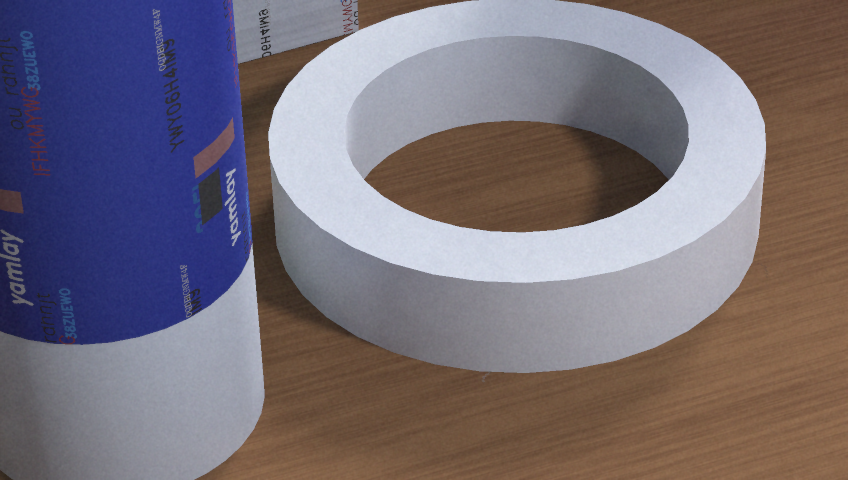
What depth would a depth sensor at the camera report for the spot at x=554, y=272?
Options: 275 millimeters | 464 millimeters | 163 millimeters
464 millimeters

Compute the depth of the spot at x=181, y=51 in camera coordinates.
Options: 572 millimeters | 397 millimeters
397 millimeters

please estimate depth for the spot at x=179, y=434
Options: 444 millimeters | 677 millimeters | 291 millimeters
444 millimeters

Work out which of the spot at x=45, y=76 and the spot at x=671, y=315 is closer to the camera.
Options: the spot at x=45, y=76 | the spot at x=671, y=315
the spot at x=45, y=76

Quick sanity check: the spot at x=631, y=369 more than 1000 millimeters out from the camera?
Options: Yes | No
No

I'm checking: the spot at x=400, y=138 further than 300 millimeters from the camera?
Options: Yes | No
Yes

